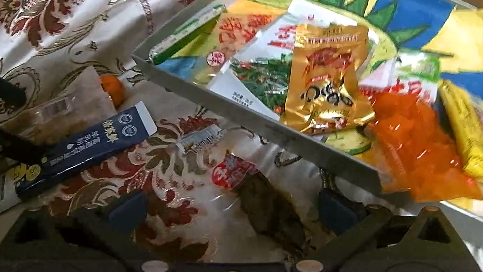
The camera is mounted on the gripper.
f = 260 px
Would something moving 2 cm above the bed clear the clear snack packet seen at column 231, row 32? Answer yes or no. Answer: no
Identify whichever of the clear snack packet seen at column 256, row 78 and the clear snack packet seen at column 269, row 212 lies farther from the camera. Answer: the clear snack packet seen at column 256, row 78
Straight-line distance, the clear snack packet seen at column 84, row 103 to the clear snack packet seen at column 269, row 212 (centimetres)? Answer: 17.6 cm
